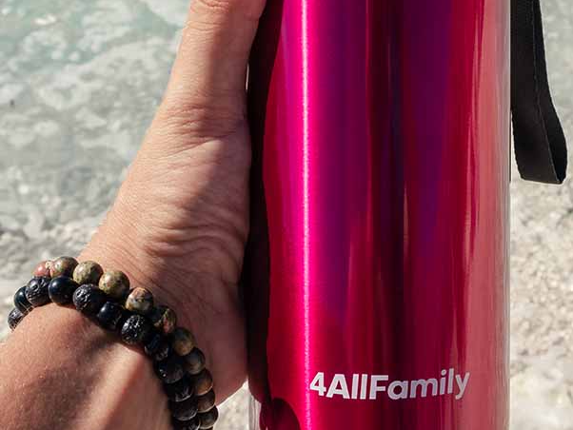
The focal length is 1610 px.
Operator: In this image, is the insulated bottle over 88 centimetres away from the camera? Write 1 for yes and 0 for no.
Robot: 0
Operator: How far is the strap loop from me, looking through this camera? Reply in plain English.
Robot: The camera's distance to the strap loop comes out to 53 centimetres.
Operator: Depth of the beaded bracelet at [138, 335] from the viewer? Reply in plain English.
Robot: Looking through the camera, the beaded bracelet at [138, 335] is about 46 centimetres away.
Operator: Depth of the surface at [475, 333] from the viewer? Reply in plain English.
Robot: From the lens, the surface at [475, 333] is about 46 centimetres away.
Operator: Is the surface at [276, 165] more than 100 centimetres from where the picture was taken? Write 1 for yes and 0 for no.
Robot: 0
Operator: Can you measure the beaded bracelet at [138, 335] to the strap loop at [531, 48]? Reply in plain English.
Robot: In the real scene, the beaded bracelet at [138, 335] and the strap loop at [531, 48] are separated by 16 centimetres, point to point.
